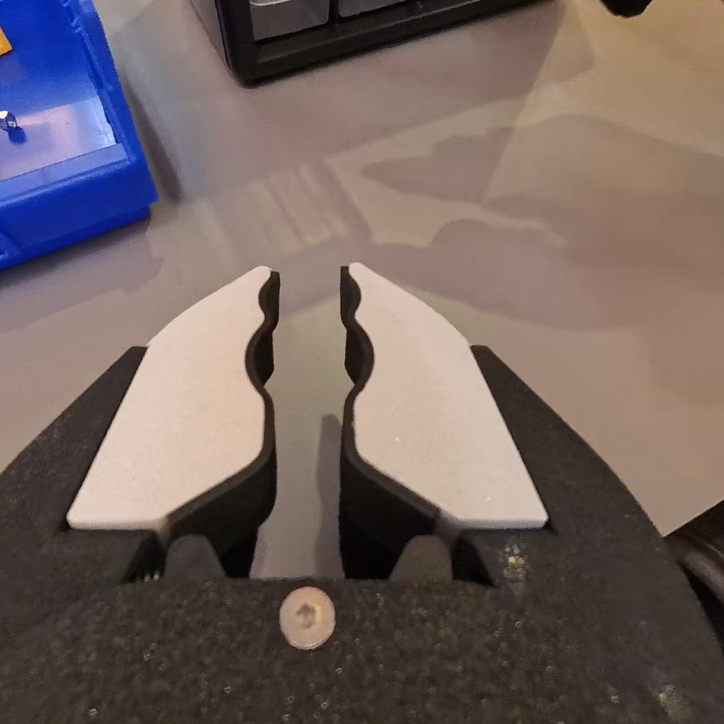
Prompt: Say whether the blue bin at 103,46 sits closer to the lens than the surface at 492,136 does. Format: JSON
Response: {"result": true}

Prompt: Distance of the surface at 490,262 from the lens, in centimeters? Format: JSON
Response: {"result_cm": 22}

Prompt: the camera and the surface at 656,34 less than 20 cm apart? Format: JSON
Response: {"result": false}

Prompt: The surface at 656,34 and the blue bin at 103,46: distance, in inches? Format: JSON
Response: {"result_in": 14}

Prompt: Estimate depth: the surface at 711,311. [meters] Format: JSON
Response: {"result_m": 0.22}

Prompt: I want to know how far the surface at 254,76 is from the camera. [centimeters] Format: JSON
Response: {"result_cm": 25}

